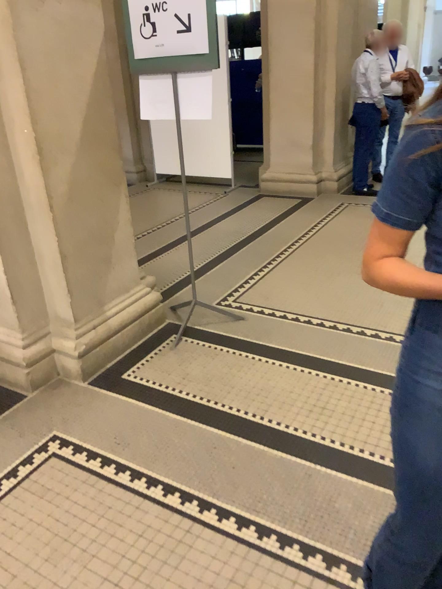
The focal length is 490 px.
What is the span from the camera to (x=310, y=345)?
9.02ft

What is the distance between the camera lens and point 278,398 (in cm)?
234

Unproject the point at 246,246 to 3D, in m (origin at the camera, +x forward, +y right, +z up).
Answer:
(4.25, 0.21, 0.40)

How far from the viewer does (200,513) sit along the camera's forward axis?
1751 millimetres

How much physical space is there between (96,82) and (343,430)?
77.8 inches

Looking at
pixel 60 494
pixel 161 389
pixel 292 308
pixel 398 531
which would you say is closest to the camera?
pixel 398 531

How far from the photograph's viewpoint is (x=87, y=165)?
2.43 meters

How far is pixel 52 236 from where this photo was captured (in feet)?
7.66

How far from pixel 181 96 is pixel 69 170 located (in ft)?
2.27

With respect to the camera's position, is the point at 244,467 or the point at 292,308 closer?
the point at 244,467

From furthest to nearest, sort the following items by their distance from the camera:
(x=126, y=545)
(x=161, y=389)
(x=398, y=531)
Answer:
(x=161, y=389) > (x=126, y=545) > (x=398, y=531)

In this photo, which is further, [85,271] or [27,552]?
[85,271]

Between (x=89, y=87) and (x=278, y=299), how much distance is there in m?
1.71

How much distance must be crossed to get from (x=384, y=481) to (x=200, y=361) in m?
1.17

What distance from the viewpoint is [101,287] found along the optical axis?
2.67 metres

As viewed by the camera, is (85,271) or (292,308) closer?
(85,271)

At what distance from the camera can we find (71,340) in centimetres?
251

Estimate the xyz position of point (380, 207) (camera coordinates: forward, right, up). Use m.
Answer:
(0.93, 0.30, 0.16)

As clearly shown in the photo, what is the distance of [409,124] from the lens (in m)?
0.87

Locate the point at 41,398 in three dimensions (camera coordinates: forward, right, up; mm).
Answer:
(2451, -898, -524)

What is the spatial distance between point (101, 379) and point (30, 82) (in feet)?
4.71

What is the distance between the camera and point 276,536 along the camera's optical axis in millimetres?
1645

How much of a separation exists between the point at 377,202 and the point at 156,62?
1.88 meters
